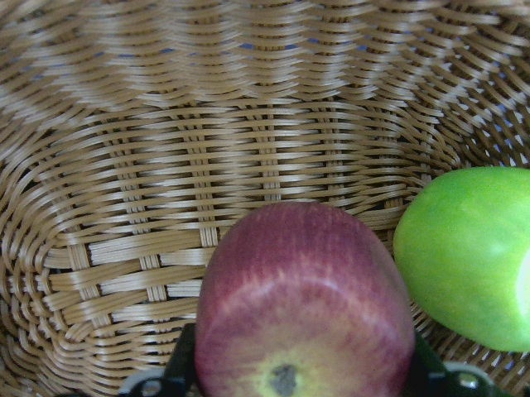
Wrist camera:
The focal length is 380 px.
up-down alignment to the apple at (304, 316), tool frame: Up by 29 millimetres
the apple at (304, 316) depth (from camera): 111 millimetres
